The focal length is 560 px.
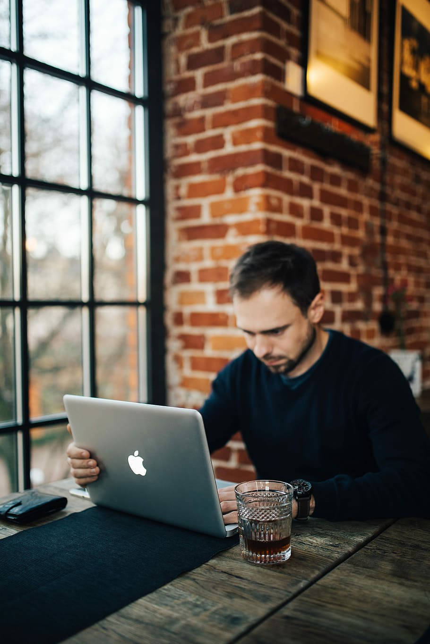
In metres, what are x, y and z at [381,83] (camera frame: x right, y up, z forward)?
(0.80, 1.14, 2.68)

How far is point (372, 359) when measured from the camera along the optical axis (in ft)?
4.77

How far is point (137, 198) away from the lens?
81.2 inches

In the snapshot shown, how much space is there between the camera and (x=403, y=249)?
283 centimetres

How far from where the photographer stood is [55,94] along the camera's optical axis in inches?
70.1

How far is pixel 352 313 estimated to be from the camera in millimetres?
2369

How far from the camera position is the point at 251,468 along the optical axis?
1.90 metres

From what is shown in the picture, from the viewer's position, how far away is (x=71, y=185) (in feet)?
6.02

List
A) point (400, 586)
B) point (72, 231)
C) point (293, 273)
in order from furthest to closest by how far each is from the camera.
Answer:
point (72, 231) > point (293, 273) > point (400, 586)

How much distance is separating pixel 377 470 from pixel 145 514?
0.66m

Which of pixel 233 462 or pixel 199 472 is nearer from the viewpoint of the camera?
pixel 199 472

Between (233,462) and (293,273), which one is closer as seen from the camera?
(293,273)

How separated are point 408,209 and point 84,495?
2.26 metres

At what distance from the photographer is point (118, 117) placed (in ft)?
6.53

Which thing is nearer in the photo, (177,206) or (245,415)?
(245,415)

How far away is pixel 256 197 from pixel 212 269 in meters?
0.30

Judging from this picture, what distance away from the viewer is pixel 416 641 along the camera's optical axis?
28.4 inches

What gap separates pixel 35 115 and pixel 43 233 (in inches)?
14.3

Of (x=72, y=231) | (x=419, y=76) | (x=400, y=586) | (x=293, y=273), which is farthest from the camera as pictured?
(x=419, y=76)

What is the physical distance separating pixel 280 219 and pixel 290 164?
216mm

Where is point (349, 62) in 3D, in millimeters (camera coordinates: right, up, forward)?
(550, 1063, 2291)

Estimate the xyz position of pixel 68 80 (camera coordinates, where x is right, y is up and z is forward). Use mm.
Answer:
(-474, 783, 1816)

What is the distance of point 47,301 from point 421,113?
7.40ft
